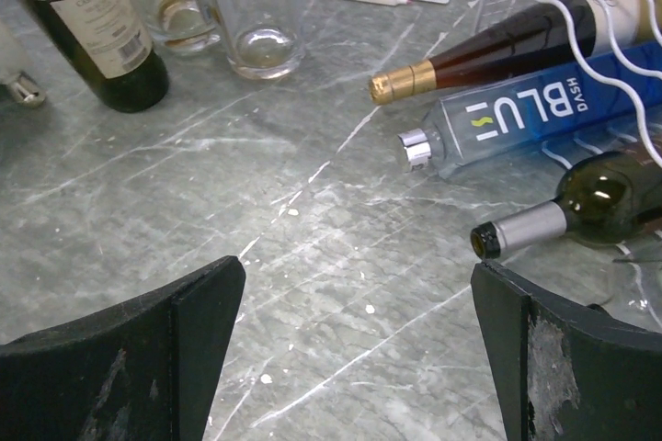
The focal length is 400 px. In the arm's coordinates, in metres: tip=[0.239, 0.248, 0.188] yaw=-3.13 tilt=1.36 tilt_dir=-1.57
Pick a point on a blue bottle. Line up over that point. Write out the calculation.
Blue bottle: pixel (564, 101)
Going straight down, the gripper lands at: (360, 352)
Gap right in the picture ~ 0.169 m
Gap up in the picture ~ 0.191 m
Picture right, in the arm's axes = (cos(yaw), sin(yaw)) = (cos(-3.13), sin(-3.13)) = (-1.000, -0.012)
Picture up, in the arm's axes = (-sin(yaw), cos(yaw)) = (0.012, -1.000)
Move = gap right * picture right + gap up * picture up = 0.169 * (-1.000, -0.012) + 0.191 * (0.012, -1.000) = (-0.167, -0.193) m
Target = tip + move = (0.239, 0.248) + (-0.167, -0.193) = (0.072, 0.055) m
Distance to move = sqrt((-0.167)**2 + (-0.193)**2) = 0.255 m
Lined up before moving (within 0.02 m)? 0.255 >= 0.02, so no
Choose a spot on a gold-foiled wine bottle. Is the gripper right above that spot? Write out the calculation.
Gold-foiled wine bottle: pixel (490, 55)
Going straight down, the gripper lands at: (360, 352)
Gap right in the picture ~ 0.123 m
Gap up in the picture ~ 0.268 m
Picture right, in the arm's axes = (cos(yaw), sin(yaw)) = (cos(-3.13), sin(-3.13)) = (-1.000, -0.012)
Picture up, in the arm's axes = (-sin(yaw), cos(yaw)) = (0.012, -1.000)
Move = gap right * picture right + gap up * picture up = 0.123 * (-1.000, -0.012) + 0.268 * (0.012, -1.000) = (-0.120, -0.269) m
Target = tip + move = (0.239, 0.248) + (-0.120, -0.269) = (0.119, -0.021) m
Distance to move = sqrt((-0.120)**2 + (-0.269)**2) = 0.295 m
Lined up (within 0.02 m)? 0.295 >= 0.02, so no
